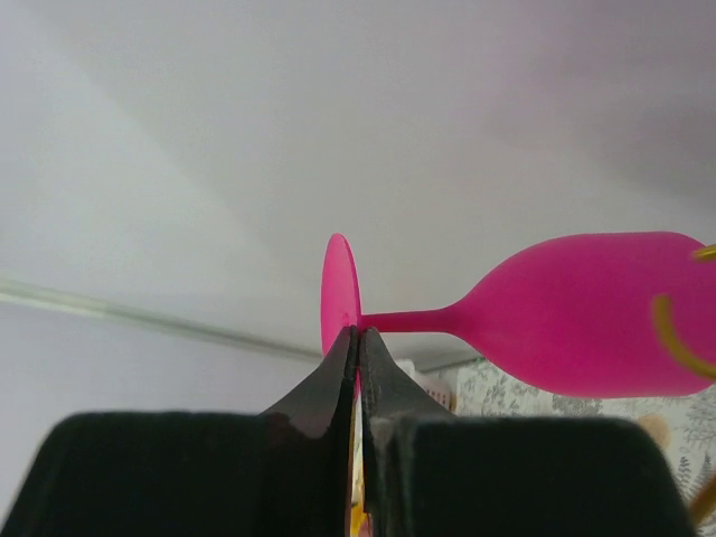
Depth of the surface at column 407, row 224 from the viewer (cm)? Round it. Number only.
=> 42
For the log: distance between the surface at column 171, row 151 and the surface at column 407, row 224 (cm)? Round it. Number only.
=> 22
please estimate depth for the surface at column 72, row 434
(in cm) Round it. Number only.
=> 3
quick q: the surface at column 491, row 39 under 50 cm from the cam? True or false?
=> true
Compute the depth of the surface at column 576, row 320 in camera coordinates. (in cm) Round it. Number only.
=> 17
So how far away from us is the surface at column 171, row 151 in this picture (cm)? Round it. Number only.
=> 36
